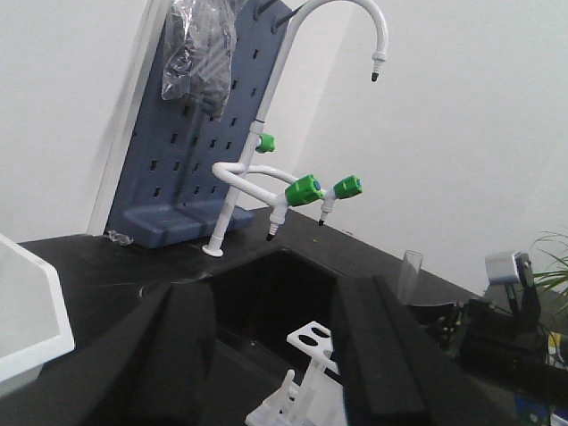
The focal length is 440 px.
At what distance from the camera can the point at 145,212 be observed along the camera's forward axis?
81.8 cm

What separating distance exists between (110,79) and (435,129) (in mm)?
984

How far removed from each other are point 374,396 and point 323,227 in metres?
1.39

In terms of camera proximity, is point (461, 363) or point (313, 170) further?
point (313, 170)

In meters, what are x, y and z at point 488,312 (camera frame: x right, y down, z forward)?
(0.186, 0.090, 0.410)

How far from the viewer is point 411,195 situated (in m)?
1.39

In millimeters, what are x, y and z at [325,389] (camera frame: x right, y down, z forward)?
(43, 183, 466)

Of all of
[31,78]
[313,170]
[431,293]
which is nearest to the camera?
[31,78]

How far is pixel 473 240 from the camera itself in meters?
1.34

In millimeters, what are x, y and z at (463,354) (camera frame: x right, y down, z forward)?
(164, 129, 415)

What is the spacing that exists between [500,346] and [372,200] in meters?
1.05

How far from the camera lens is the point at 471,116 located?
4.251ft

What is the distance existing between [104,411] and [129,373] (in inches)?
0.42

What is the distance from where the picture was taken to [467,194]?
1.33 meters

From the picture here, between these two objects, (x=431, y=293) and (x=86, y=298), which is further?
(x=431, y=293)

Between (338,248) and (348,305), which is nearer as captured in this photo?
(348,305)

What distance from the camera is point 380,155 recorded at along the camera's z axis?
140.8 centimetres

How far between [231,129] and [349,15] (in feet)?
2.22

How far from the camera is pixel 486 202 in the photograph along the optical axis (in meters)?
1.31

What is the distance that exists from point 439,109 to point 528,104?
0.23 metres

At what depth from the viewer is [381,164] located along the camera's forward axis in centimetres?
141.0

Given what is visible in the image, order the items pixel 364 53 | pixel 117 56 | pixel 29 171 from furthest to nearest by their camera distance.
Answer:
pixel 364 53 > pixel 117 56 > pixel 29 171

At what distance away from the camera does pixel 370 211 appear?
144.2cm
